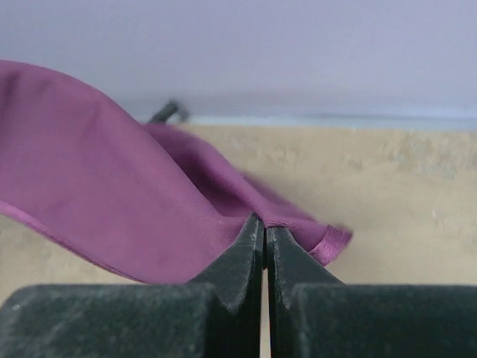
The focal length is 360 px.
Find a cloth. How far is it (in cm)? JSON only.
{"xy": [27, 145], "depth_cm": 22.6}
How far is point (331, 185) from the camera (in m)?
0.57
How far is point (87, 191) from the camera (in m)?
0.22
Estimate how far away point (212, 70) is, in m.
0.58
